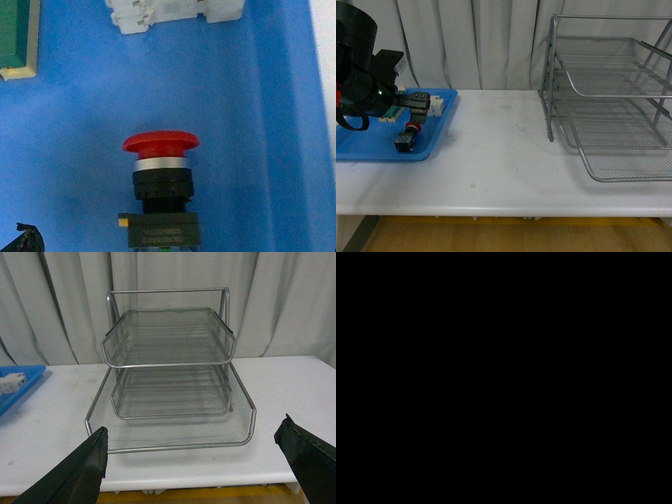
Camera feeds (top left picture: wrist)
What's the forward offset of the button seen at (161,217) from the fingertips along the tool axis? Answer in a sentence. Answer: Ignoring sideways offset, the button seen at (161,217) is ahead of the fingertips along the gripper's axis by 46 mm.
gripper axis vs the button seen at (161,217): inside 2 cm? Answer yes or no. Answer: No.
